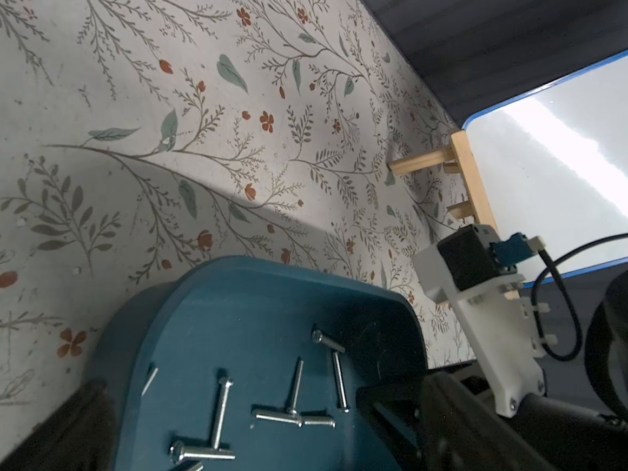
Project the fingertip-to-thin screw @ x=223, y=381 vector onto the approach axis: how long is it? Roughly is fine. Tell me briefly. Around 3 in forward.
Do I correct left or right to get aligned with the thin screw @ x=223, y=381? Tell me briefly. Left.
